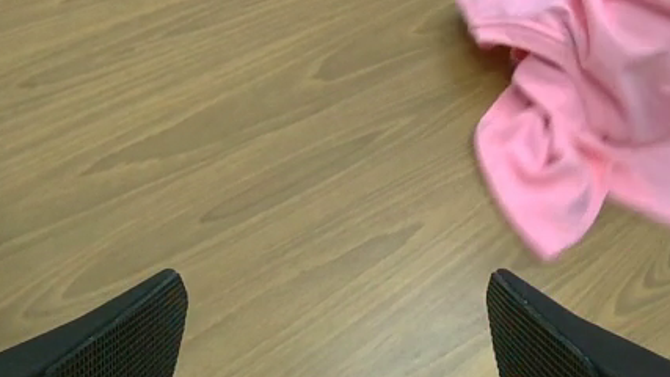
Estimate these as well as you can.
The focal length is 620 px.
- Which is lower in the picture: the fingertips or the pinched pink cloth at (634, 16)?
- In the picture, the fingertips appear lower than the pinched pink cloth at (634, 16).
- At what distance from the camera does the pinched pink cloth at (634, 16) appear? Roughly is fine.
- 0.44 m, roughly.
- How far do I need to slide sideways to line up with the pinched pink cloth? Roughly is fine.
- 0.21 m to the right to line up with the pinched pink cloth.
